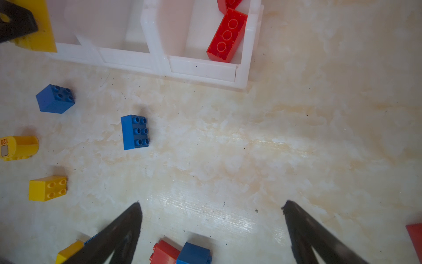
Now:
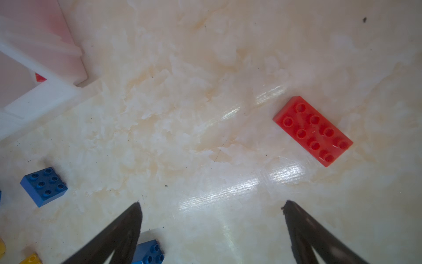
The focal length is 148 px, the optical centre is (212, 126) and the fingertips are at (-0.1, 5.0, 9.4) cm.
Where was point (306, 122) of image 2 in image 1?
out of view
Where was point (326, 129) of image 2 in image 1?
out of view
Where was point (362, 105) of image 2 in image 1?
out of view
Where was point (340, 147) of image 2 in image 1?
out of view
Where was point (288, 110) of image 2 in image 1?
out of view
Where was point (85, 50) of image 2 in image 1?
[255, 53]
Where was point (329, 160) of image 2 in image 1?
out of view
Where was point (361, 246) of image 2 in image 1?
out of view
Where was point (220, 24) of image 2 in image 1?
[401, 119]
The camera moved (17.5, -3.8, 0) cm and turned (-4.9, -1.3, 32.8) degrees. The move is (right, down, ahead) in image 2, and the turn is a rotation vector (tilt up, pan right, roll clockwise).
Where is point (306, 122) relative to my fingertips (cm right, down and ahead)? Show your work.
Same point in image 1: out of view, so can't triangulate
Depth ≈ 14.1 cm
Right of the camera = (x - centre x) * depth / focal length = (306 - 212) * 14.1 / 148 = 9.0 cm
Down from the camera = (y - centre y) * depth / focal length = (122 - 126) * 14.1 / 148 = -0.4 cm
Offset = (right, down, depth) - fingertips = (9.0, -0.4, 14.1) - (-0.1, 5.0, 9.4) = (9.1, -5.4, 4.7) cm
Would closing now pinch that exact spot? no
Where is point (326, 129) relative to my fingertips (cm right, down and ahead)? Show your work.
Same point in image 1: out of view, so can't triangulate
Depth ≈ 13.5 cm
Right of the camera = (x - centre x) * depth / focal length = (326 - 212) * 13.5 / 148 = 10.4 cm
Down from the camera = (y - centre y) * depth / focal length = (129 - 126) * 13.5 / 148 = 0.3 cm
Offset = (right, down, depth) - fingertips = (10.4, 0.3, 13.5) - (-0.1, 5.0, 9.4) = (10.5, -4.7, 4.1) cm
Would closing now pinch that exact spot? no
